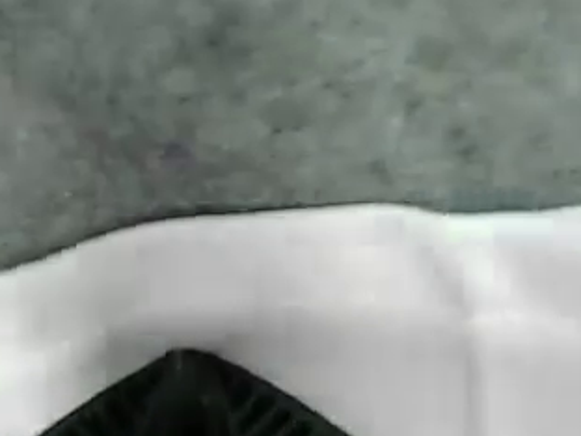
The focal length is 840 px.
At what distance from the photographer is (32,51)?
0.075 metres

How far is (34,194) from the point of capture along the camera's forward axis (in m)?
0.084

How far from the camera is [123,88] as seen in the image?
0.076 meters

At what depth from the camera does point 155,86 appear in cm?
7.6

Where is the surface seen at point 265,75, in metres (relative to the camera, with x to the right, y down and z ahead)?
(-0.002, -0.013, 0.075)

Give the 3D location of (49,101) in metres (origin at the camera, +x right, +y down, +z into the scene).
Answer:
(-0.022, -0.011, 0.078)

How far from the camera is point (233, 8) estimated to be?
0.072 metres

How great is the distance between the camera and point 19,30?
74 millimetres

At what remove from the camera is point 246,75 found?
2.96 inches

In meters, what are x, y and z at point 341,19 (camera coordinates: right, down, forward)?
(0.004, -0.017, 0.072)

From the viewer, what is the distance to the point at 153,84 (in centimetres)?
7.6

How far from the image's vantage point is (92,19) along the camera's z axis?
0.240 feet
